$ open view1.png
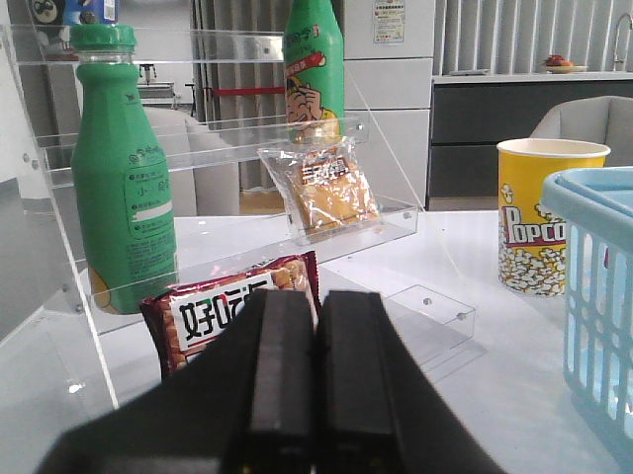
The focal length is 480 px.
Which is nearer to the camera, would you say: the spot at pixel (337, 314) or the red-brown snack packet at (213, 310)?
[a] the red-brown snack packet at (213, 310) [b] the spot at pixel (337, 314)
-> b
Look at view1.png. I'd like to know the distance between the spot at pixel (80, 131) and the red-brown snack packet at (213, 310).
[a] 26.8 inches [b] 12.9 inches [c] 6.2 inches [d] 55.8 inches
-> c
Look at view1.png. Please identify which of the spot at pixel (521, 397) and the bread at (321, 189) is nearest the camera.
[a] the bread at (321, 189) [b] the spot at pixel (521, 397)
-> b
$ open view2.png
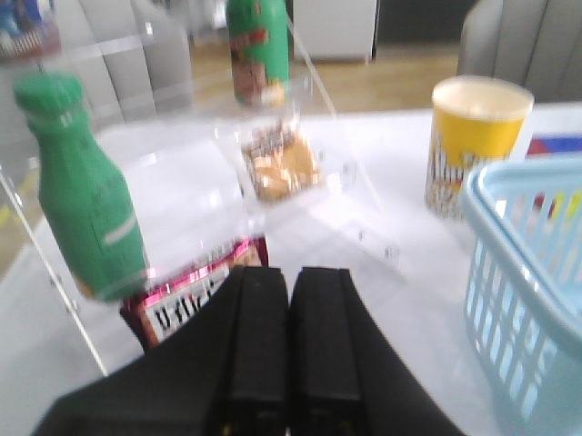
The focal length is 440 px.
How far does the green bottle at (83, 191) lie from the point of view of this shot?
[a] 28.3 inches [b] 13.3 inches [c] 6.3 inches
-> b
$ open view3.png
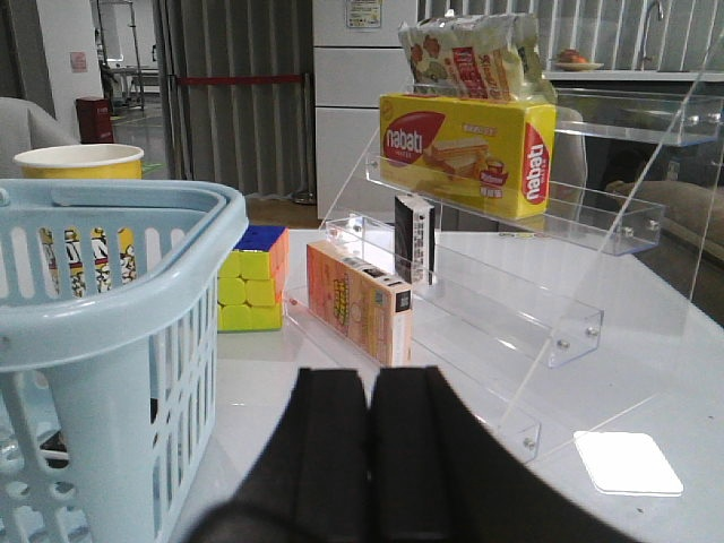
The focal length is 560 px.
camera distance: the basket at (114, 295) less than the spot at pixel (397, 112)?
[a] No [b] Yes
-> b
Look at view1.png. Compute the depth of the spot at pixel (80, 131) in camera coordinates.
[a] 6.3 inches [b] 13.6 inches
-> b
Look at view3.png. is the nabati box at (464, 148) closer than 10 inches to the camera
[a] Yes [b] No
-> b
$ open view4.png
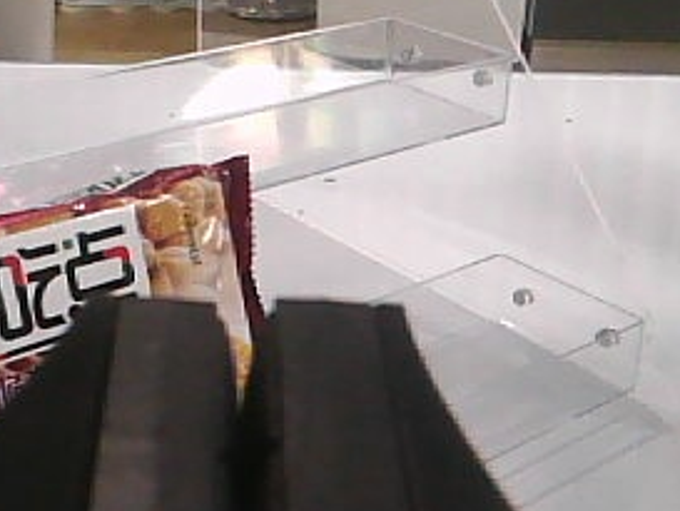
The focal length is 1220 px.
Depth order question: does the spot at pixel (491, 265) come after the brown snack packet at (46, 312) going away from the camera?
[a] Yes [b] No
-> a
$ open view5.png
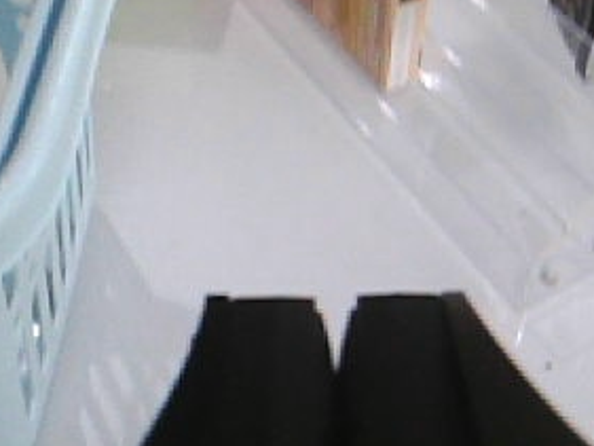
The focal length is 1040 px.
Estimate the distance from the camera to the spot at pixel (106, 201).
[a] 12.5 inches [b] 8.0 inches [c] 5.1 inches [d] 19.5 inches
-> d
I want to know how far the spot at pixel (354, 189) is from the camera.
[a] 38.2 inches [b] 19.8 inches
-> b
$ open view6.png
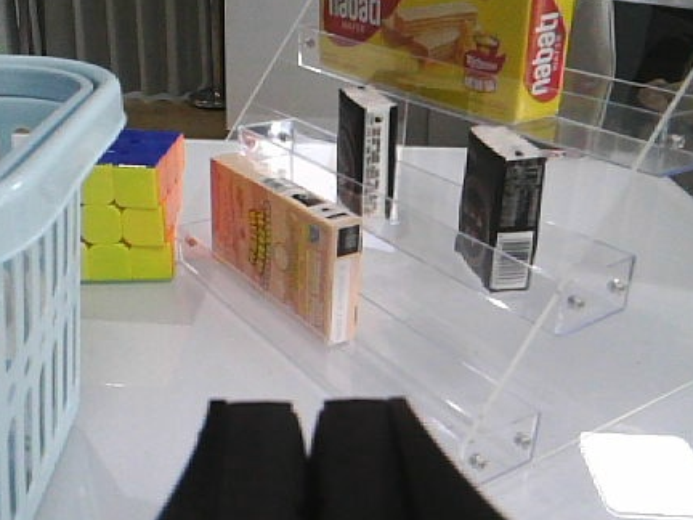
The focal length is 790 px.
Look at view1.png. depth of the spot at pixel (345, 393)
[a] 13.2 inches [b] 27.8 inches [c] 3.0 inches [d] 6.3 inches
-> c
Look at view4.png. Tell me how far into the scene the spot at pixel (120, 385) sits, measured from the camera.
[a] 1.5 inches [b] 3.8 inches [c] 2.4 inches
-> b
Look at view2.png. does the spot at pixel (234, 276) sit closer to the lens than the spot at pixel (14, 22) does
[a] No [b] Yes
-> b
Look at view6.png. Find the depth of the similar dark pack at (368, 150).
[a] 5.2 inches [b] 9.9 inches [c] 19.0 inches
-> c
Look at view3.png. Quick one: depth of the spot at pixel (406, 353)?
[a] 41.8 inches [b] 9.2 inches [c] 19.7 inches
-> c
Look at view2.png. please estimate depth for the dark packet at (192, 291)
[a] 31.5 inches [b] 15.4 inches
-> b
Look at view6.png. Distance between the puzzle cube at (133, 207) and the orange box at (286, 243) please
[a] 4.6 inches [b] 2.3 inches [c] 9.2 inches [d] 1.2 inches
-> a
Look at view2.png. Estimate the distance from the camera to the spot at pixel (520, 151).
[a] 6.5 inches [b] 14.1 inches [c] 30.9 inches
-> c
